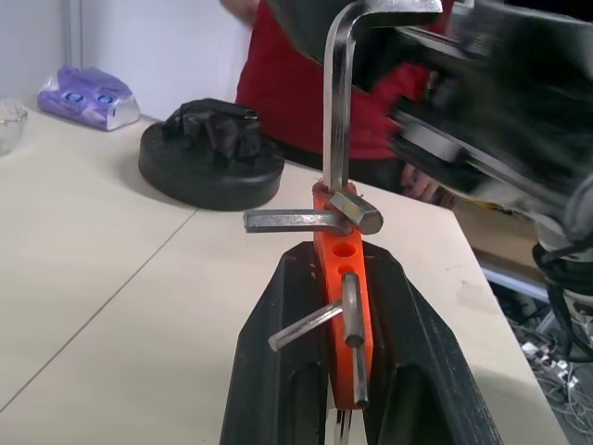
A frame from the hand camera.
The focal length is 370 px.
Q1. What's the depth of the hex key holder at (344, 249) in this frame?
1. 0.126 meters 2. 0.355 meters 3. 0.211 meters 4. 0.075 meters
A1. 4

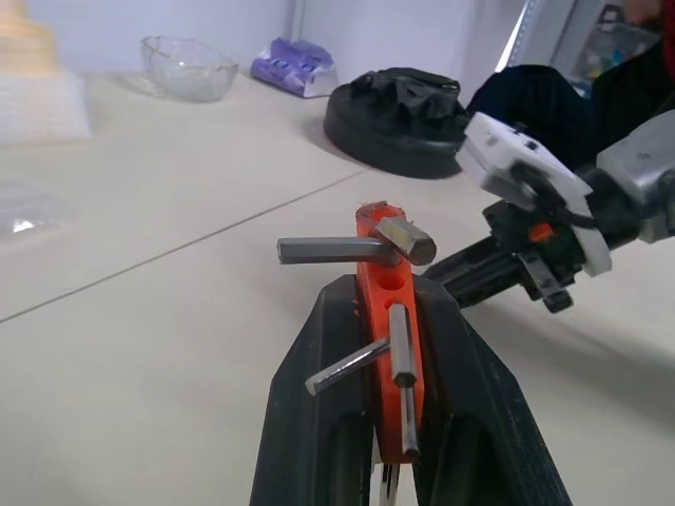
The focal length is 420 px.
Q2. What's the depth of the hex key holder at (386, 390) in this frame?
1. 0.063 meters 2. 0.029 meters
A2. 1

